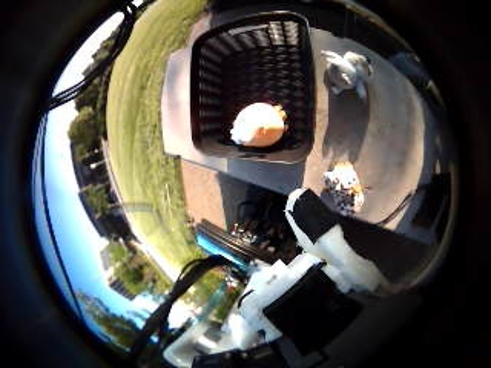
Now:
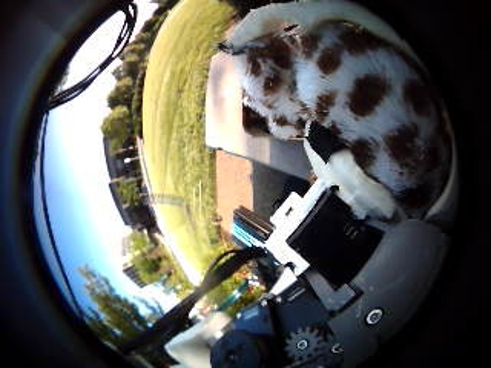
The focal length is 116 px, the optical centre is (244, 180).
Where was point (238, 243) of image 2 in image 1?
[209, 253]
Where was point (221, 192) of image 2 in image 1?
[190, 193]
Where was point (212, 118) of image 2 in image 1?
[168, 122]
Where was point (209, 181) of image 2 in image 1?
[176, 183]
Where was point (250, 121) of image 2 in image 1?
[201, 133]
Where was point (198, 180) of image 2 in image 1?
[165, 182]
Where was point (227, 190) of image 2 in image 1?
[196, 191]
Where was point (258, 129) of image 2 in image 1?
[211, 140]
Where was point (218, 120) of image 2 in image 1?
[174, 125]
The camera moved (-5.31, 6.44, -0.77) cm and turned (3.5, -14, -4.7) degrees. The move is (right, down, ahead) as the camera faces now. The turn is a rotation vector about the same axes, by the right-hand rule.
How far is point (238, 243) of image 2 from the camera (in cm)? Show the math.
Match in image 1: (209, 253)
Lens distortion: too large to triangulate
Depth by eye ≈ 47.6 cm
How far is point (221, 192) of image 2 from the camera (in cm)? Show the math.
Match in image 1: (190, 193)
Lens distortion: small
With the camera's turn undone = (190, 193) rotated by (-3.5, 14, 4.7) degrees = (220, 196)
Disparity in y = 196 − 192 = 4 px, too small to triangulate
Depth by eye ≈ 174.5 cm
